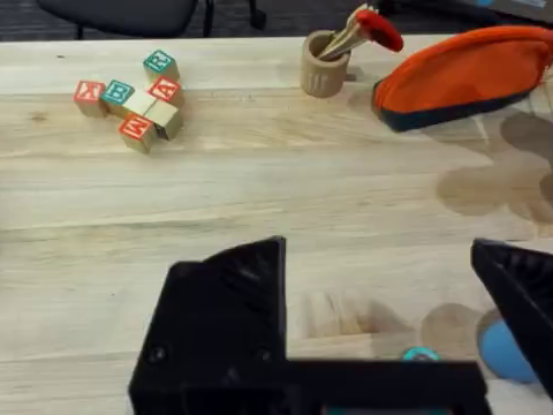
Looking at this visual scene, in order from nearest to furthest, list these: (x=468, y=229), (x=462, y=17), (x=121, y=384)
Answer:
(x=121, y=384)
(x=468, y=229)
(x=462, y=17)

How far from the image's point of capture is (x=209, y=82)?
1.842 feet

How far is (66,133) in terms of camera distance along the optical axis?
0.524 metres

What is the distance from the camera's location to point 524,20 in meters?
1.689

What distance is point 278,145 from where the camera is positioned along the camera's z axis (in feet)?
1.719

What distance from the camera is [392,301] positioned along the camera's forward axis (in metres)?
0.448

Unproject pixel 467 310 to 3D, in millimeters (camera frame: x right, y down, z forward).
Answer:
(205, 111, 445)

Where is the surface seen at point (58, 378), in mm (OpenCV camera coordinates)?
(-211, 166, 410)

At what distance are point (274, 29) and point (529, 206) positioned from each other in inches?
54.41

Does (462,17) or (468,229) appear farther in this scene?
(462,17)

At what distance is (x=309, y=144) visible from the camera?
1.725 ft

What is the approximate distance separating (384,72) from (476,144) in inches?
6.21

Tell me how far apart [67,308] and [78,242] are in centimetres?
7.2

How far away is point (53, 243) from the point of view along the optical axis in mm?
466

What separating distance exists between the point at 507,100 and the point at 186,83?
0.424 metres

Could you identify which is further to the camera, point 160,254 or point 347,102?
point 347,102

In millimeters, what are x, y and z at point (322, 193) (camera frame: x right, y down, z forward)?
(54, -17, 499)

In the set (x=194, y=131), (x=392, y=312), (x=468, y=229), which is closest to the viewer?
(x=392, y=312)

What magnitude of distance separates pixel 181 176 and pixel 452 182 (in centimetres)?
32.8

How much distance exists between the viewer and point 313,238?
1.559 feet

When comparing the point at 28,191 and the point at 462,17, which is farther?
the point at 462,17

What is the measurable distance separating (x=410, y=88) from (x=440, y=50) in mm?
50

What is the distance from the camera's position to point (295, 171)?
510 mm
